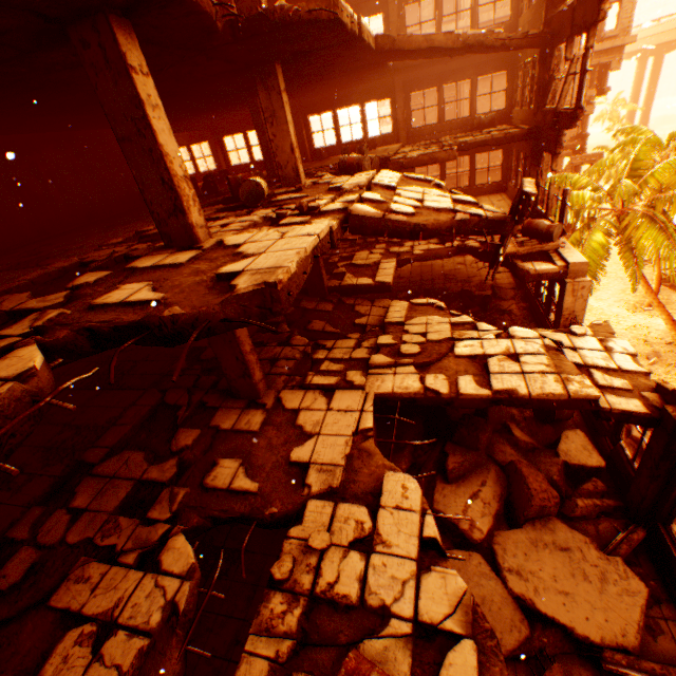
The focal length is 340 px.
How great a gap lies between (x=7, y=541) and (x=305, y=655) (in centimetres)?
494

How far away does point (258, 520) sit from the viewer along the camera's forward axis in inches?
185

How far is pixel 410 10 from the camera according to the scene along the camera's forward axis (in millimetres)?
28688

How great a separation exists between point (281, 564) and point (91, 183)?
13.4 m

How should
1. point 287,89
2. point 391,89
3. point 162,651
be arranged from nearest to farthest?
point 162,651 < point 287,89 < point 391,89

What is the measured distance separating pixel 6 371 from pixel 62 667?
10.9ft

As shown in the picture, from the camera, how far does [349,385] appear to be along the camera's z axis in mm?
6477

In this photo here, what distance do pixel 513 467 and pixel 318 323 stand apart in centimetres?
576

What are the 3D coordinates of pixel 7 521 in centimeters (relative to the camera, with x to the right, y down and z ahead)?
(-509, 283, 521)

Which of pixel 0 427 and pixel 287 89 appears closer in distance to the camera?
pixel 0 427

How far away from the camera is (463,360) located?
21.9 feet

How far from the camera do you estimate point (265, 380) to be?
22.4ft

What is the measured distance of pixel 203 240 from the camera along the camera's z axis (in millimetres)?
5152

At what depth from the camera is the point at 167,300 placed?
3363mm

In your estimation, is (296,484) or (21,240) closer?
(296,484)

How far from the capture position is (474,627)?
329 centimetres

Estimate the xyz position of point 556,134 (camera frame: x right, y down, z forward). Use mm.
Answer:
(6277, -5851, 9727)

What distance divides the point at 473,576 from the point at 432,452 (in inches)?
88.2

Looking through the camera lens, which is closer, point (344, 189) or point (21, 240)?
point (344, 189)

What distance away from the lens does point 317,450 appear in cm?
532

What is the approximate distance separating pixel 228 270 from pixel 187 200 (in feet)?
6.53

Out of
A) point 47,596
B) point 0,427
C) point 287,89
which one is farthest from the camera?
point 287,89

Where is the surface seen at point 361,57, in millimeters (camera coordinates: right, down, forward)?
(663, -7824, 9430)
